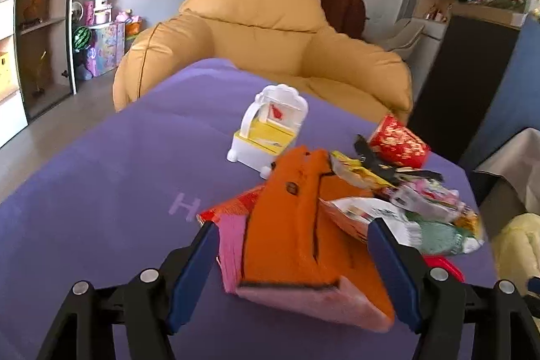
- The white-and-yellow toy — how long is it, in inches?
- About 3.9 inches.
- Which of these two is further from the camera: the yellow armchair, the white-and-yellow toy?
- The yellow armchair.
- Estimate the distance between the camera and the orange-and-pink carton. (in inches)
- About 5.4 inches.
- Calculate the distance from the yellow armchair located at (261, 33) to the orange-and-pink carton located at (298, 241). (in inches)
- About 33.9 inches.
